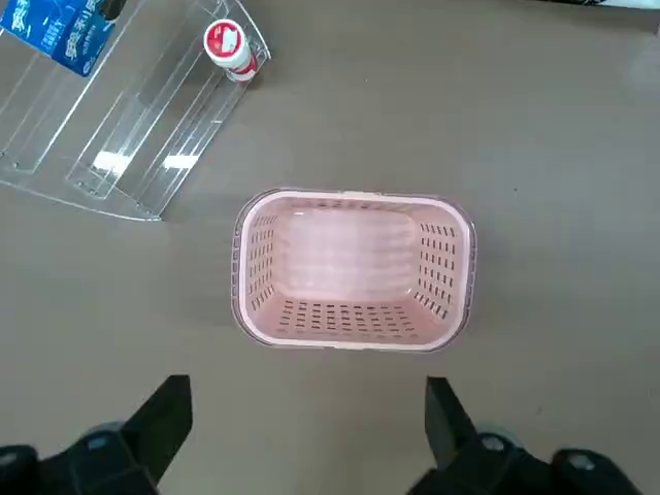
Q1. What does the small red-and-white bottle at pixel column 232, row 51 measure across? (in millimeters) Return JSON.
A1. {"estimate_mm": 53}

Q2. Tell me the actual length of the small red-and-white bottle at pixel column 232, row 51. (in millimeters) Return JSON.
A2. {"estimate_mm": 86}

Q3. Checking: how far is the small red-and-white bottle at pixel column 232, row 51 from my camera right now? (in millimeters) Return JSON.
A3. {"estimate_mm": 512}

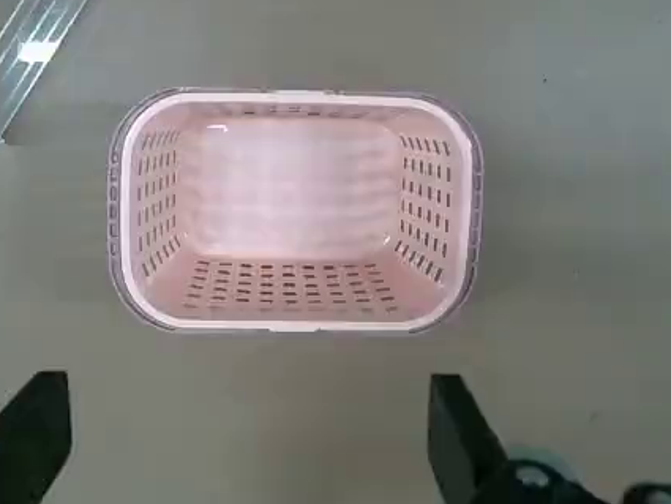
Q4. What does the basket at pixel column 291, row 210 measure across? (in millimeters) Return JSON.
A4. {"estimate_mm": 198}

Q5. Tell me the actual length of the basket at pixel column 291, row 210. (in millimeters) Return JSON.
A5. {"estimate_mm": 301}

Q6. Checking: how far is the basket at pixel column 291, row 210 from my camera right now? (in millimeters) Return JSON.
A6. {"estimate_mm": 667}

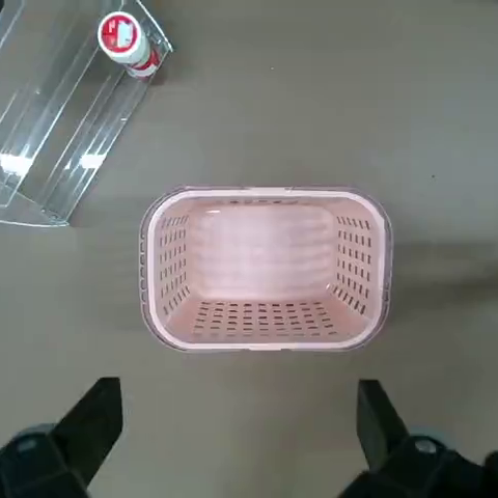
Q7. Checking: how far is the basket at pixel column 267, row 193 from my camera right now? (in millimeters) Return JSON.
A7. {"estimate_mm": 475}

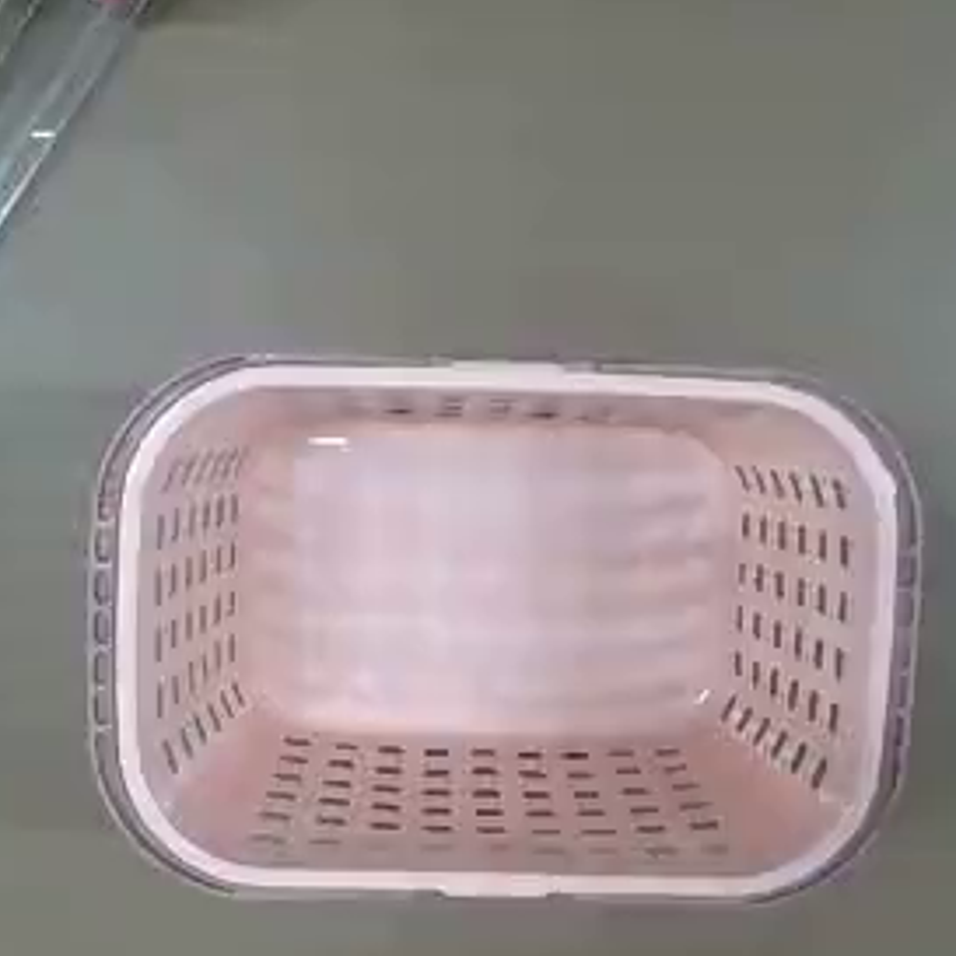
Q8. Checking: how far is the pink basket at pixel column 499, row 372 from my camera right now? (in millimeters) Return JSON.
A8. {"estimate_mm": 491}

